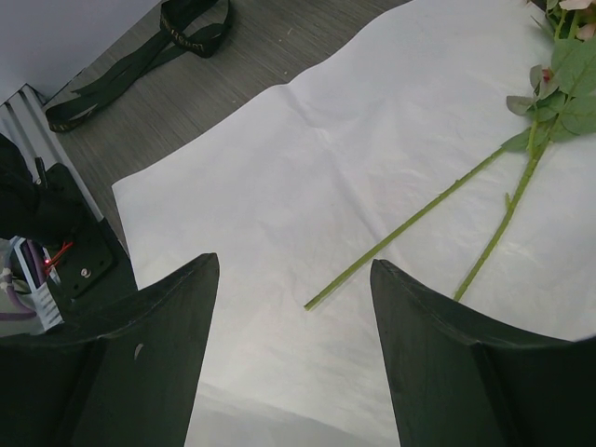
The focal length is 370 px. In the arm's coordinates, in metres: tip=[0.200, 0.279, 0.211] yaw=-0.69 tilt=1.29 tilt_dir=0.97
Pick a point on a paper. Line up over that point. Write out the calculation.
Paper: pixel (292, 186)
Going straight down, the gripper lands at: (360, 326)
Offset right in the image ≈ -0.062 m
Offset up in the image ≈ 0.144 m
Image right, in the arm's axes = (cos(yaw), sin(yaw)) = (cos(-0.69), sin(-0.69)) = (0.771, -0.637)
Image up, in the arm's axes = (-sin(yaw), cos(yaw)) = (0.637, 0.771)
Move = offset right × image right + offset up × image up = -0.062 × (0.771, -0.637) + 0.144 × (0.637, 0.771) = (0.044, 0.151) m
Goal = tip + move = (0.200, 0.279) + (0.044, 0.151) = (0.244, 0.430) m
Distance to move = √(0.044² + 0.151²) = 0.157 m
Lined up before the move (within 0.02 m)? 0.157 ≥ 0.02, so no
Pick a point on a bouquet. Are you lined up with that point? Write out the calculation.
Bouquet: pixel (560, 111)
Going straight down, the gripper lands at: (360, 326)
Offset right in the image ≈ 0.184 m
Offset up in the image ≈ 0.165 m
Image right, in the arm's axes = (cos(yaw), sin(yaw)) = (cos(-0.69), sin(-0.69)) = (0.771, -0.637)
Image up, in the arm's axes = (-sin(yaw), cos(yaw)) = (0.637, 0.771)
Move = offset right × image right + offset up × image up = 0.184 × (0.771, -0.637) + 0.165 × (0.637, 0.771) = (0.247, 0.010) m
Goal = tip + move = (0.200, 0.279) + (0.247, 0.010) = (0.447, 0.289) m
Distance to move = √(0.247² + 0.010²) = 0.247 m
Lined up (within 0.02 m)? 0.247 ≥ 0.02, so no
